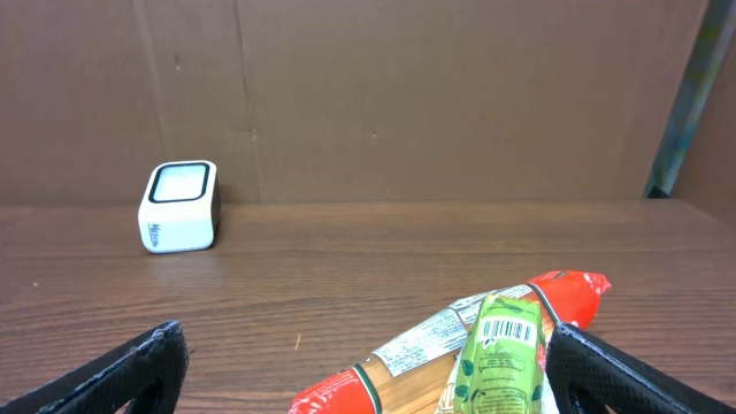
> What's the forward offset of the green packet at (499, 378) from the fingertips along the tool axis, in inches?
3.1 inches
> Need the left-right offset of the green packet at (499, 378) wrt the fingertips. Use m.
0.076 metres right
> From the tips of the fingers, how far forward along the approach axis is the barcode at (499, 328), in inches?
4.5 inches
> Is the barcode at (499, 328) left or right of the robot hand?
Right
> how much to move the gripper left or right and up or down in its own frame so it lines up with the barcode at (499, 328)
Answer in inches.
3.4 inches right, 3.9 inches down
